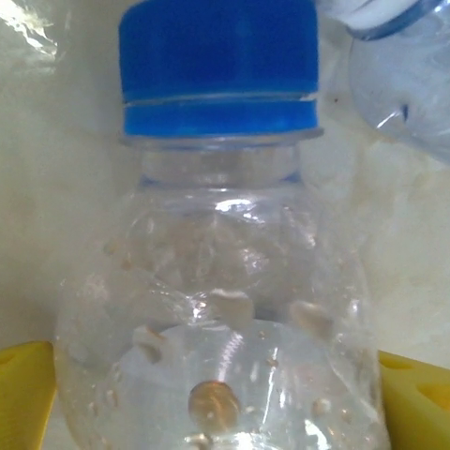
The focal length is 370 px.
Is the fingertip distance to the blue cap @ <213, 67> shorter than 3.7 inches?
yes
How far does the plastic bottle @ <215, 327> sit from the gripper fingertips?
about 3.0 centimeters
